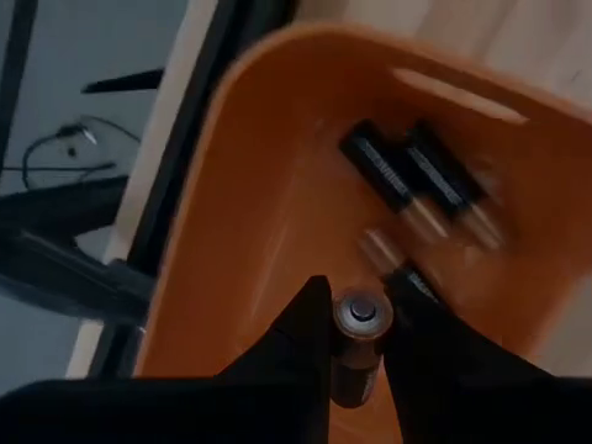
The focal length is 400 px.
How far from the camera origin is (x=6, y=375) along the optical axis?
134.3 centimetres

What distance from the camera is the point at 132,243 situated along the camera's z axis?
0.169 meters

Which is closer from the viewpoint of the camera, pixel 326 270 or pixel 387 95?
pixel 387 95

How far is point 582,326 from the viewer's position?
0.136m

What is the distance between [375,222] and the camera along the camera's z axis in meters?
0.148

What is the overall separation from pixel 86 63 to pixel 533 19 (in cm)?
121.9

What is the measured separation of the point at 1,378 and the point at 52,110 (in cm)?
89.9

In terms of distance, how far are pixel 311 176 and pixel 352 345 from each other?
0.079 metres

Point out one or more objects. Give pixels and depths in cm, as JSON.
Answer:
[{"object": "battery", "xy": [360, 323], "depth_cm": 8.6}]

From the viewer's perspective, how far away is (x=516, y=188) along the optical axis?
12.8cm

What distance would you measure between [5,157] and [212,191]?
1.429m

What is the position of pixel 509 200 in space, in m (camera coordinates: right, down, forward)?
(0.072, -0.007, 0.130)

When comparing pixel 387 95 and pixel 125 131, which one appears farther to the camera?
pixel 125 131

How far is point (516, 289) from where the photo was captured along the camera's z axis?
13.8cm

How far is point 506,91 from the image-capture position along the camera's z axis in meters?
0.078

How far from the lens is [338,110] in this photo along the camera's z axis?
0.451 feet

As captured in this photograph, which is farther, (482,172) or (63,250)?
(63,250)

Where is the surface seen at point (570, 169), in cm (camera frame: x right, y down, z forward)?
(7.4, -1.4, 10.2)
